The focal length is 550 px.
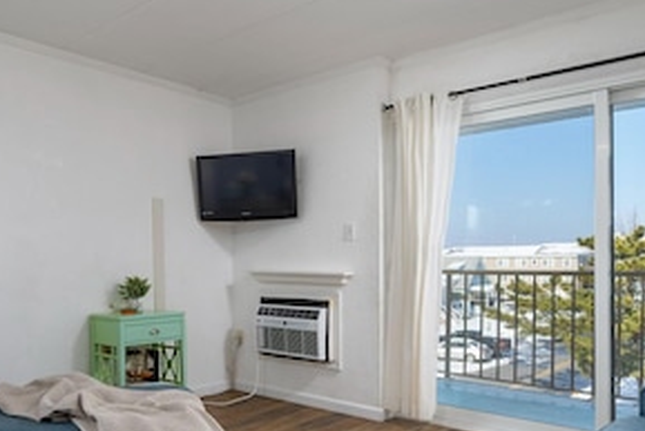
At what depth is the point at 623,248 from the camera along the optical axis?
11.4 ft

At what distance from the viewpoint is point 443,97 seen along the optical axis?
12.4 feet

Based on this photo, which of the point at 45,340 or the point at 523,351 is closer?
the point at 45,340

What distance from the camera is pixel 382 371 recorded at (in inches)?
150

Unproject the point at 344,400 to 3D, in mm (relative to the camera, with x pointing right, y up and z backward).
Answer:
(130, -1338, -3922)

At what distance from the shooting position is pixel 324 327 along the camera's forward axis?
3958 millimetres

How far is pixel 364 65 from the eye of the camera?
158 inches

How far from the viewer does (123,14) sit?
3024 mm

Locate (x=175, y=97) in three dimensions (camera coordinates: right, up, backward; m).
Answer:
(-1.19, 0.91, -4.27)

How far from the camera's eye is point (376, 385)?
12.5 ft

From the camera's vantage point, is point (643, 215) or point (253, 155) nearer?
point (643, 215)

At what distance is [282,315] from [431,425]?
4.15 ft

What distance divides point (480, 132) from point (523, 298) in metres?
1.21

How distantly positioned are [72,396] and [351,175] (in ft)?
8.35

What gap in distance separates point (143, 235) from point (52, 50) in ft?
4.56

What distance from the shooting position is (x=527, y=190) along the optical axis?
3819 millimetres

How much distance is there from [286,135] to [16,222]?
2124 millimetres

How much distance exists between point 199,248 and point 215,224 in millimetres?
271

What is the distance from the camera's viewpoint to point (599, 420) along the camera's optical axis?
330 centimetres

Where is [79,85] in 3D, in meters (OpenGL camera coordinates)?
(-1.67, 0.87, -3.59)
